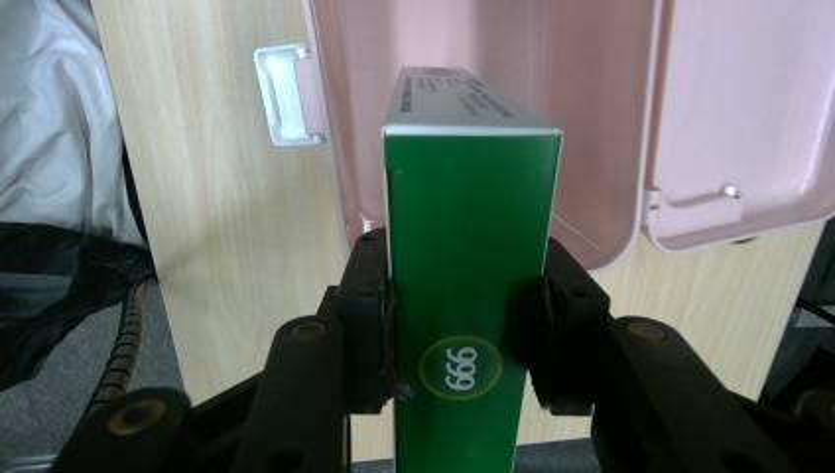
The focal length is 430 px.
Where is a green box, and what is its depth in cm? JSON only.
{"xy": [471, 146], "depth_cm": 7.2}
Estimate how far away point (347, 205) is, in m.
0.215
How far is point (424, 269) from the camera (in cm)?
8.0
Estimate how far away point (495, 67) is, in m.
0.314
